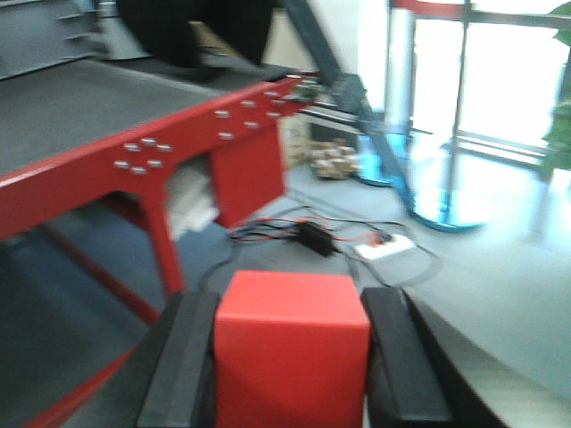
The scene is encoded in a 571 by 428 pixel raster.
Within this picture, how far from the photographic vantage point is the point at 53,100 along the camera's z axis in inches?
44.64

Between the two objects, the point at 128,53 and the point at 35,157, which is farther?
the point at 128,53

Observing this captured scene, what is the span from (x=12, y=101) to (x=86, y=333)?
2.528ft

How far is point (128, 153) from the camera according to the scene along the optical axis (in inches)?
35.55

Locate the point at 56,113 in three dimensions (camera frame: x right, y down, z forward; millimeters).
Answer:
(-539, -195, 1046)

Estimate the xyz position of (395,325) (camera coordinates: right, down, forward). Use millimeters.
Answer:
(24, 28, 95)

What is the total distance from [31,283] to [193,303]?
6.189 feet

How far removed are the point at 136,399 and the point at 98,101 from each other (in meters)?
1.152

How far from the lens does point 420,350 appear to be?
3.52 inches

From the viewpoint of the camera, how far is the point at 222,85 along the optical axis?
1172 millimetres

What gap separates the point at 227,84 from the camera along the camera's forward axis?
1.178 meters

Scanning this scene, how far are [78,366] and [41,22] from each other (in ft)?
3.520

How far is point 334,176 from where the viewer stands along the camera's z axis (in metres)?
2.281

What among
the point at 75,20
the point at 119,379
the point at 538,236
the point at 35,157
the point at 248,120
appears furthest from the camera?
the point at 538,236

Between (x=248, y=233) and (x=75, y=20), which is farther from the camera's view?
(x=248, y=233)

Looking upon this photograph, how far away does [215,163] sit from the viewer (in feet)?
3.702

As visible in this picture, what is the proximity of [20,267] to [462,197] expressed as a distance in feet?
6.405

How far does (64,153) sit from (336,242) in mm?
1201

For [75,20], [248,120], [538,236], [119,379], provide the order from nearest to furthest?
[119,379], [248,120], [75,20], [538,236]

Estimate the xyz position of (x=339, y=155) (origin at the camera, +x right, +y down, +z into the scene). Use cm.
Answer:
(29.2, -21.8, 234.5)

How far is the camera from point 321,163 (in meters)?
2.331

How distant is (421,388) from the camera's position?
0.264 feet

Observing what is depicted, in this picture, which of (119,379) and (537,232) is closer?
(119,379)
